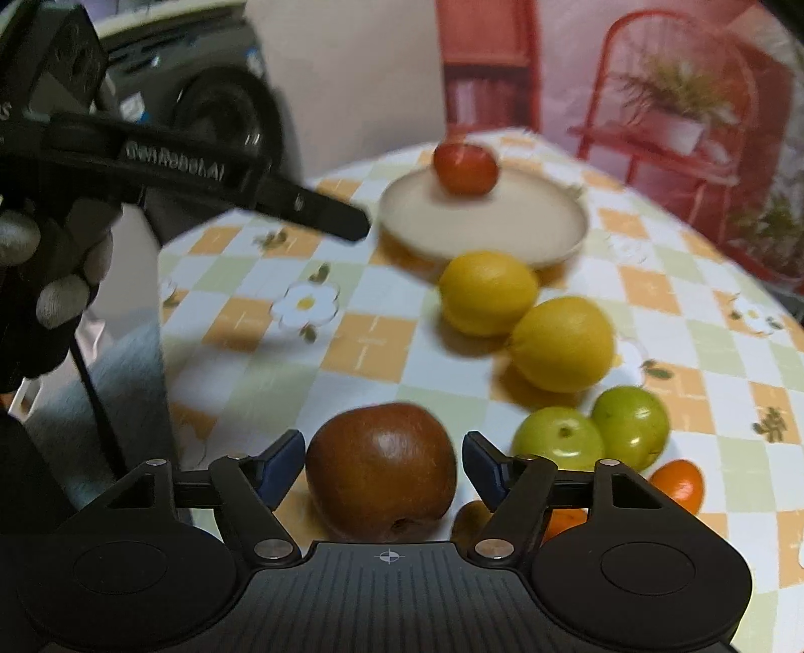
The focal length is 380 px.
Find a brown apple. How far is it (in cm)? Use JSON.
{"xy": [381, 470], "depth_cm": 11.7}
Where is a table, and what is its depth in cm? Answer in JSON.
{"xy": [362, 347], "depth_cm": 26.1}
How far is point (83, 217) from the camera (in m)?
0.115
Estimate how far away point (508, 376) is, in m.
0.232
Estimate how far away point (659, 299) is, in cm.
26.0
